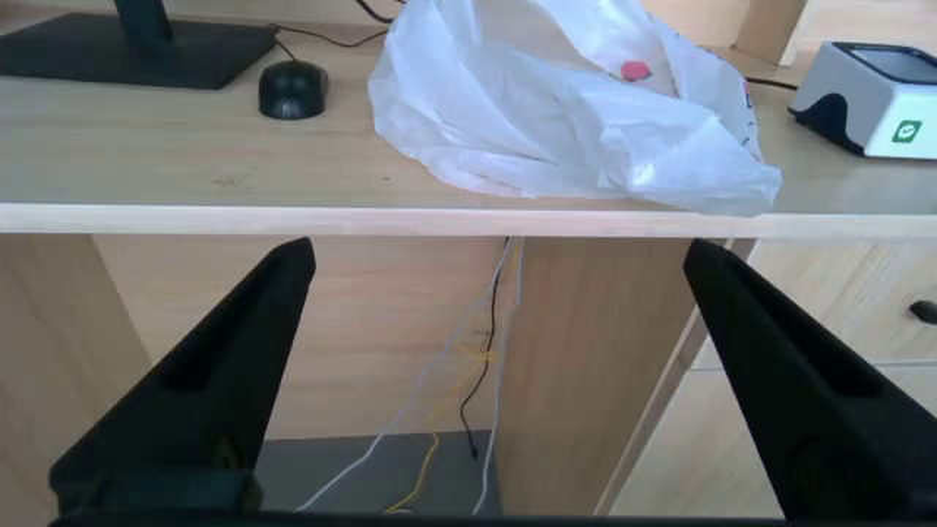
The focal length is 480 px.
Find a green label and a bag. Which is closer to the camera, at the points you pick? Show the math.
Green label: at (905, 132), depth ~ 37.1 cm
Bag: at (548, 97), depth ~ 24.1 cm
Depths: 24.1 < 37.1
Closer to the camera: bag
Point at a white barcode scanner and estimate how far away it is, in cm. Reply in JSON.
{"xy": [867, 92], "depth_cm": 38.0}
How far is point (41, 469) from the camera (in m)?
0.68
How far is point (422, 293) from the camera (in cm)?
88.0
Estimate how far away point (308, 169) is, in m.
0.31
